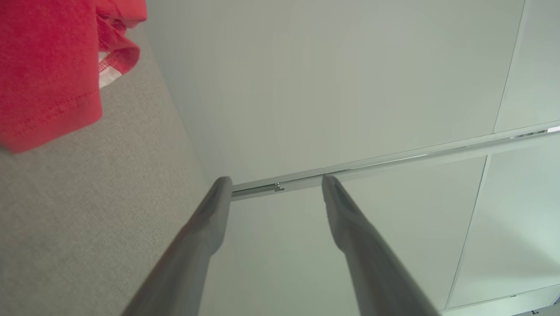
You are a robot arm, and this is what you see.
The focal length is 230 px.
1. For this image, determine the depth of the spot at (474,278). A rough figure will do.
943 millimetres.
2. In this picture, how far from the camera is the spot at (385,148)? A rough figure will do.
670 millimetres.
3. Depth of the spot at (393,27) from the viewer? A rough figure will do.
522 millimetres.
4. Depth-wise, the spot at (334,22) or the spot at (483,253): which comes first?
The spot at (334,22).
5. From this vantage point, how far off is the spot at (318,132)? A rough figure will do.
645 millimetres.
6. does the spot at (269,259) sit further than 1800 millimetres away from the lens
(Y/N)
N.
